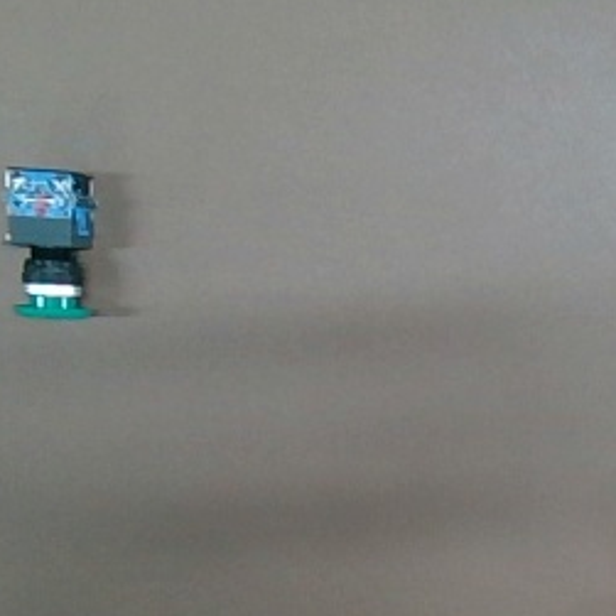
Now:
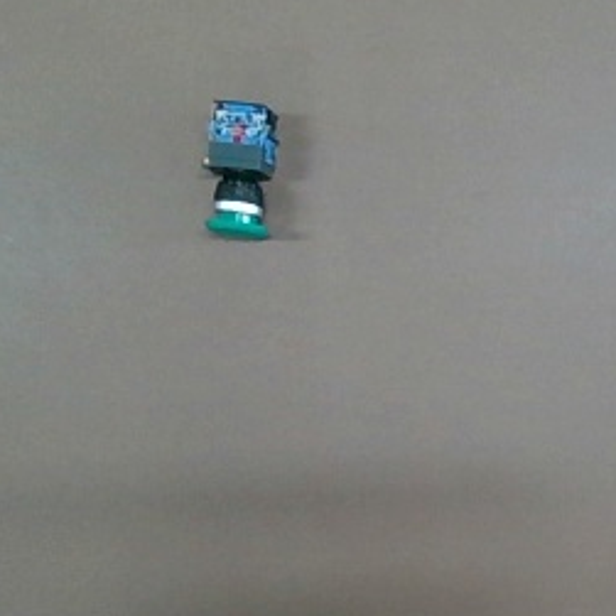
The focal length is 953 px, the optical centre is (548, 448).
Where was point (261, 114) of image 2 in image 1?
[66, 180]
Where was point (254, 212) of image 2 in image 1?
[70, 293]
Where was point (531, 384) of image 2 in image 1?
[401, 464]
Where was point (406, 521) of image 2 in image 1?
[274, 614]
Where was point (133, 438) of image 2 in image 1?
out of view
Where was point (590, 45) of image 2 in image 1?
[446, 85]
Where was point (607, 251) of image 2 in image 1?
[477, 318]
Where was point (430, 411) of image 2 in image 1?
[292, 497]
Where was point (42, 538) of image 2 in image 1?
out of view
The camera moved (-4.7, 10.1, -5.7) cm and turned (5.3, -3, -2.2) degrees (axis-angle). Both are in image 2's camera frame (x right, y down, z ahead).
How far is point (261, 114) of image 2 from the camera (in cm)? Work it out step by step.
In image 1: (66, 180)
Lens distortion: small
With the camera's turn undone = (66, 180) rotated by (-5.3, 3, 2.2) degrees = (145, 262)
Disparity in y = 262 - 114 = 148 px
Pixels from centre = 262 - 448 = -186 px
Depth = (focal length * move down - pixels from centre * move ahead) / disparity = (953 * 10.1 - (-186) * (-5.7)) / 148 = (9625.3 - 1060.2) / 148 = 8565.1 / 148 = 57.9 cm
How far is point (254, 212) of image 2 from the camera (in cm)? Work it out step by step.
In image 1: (70, 293)
Lens distortion: small
With the camera's turn undone = (70, 293) rotated by (-5.3, 3, 2.2) degrees = (140, 368)
Disparity in y = 368 - 212 = 156 px
Pixels from centre = 368 - 448 = -80 px
Depth = (focal length * move down - pixels from centre * move ahead) / disparity = (953 * 10.1 - (-80) * (-5.7)) / 156 = (9625.3 - 456) / 156 = 9169.3 / 156 = 58.8 cm
